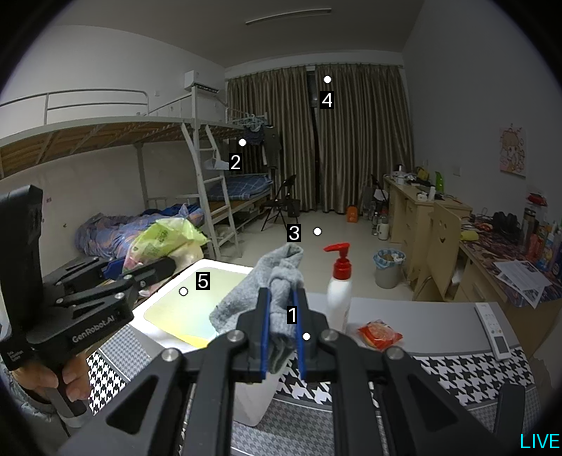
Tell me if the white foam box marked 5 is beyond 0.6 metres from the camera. no
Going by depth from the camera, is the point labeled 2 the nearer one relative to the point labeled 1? no
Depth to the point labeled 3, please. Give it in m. approx. 2.96 metres
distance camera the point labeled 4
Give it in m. approx. 2.86 metres
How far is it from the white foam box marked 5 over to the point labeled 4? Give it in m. approx. 3.92 metres
